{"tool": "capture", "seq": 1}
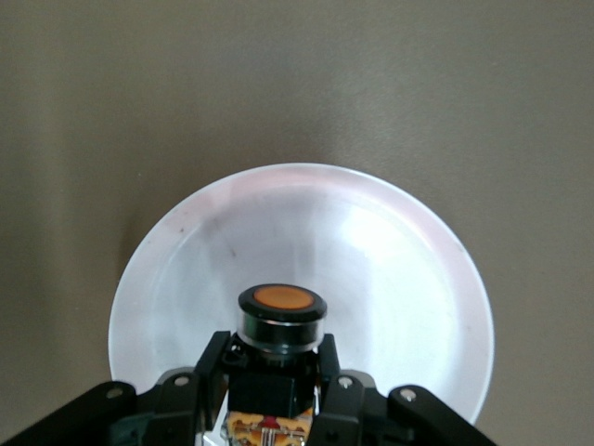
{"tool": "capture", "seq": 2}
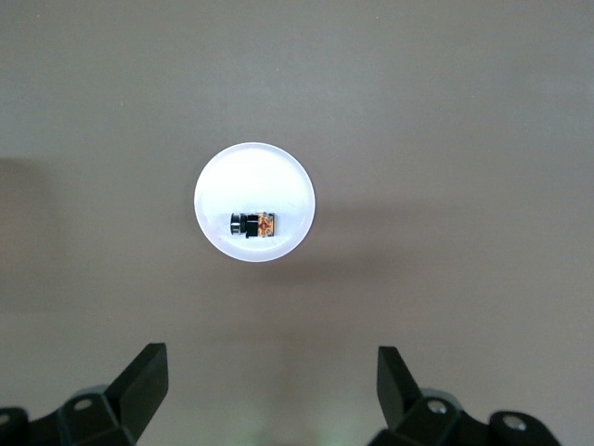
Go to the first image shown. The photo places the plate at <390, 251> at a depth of 17.6 centimetres.
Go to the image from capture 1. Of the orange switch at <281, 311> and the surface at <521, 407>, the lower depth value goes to the orange switch at <281, 311>.
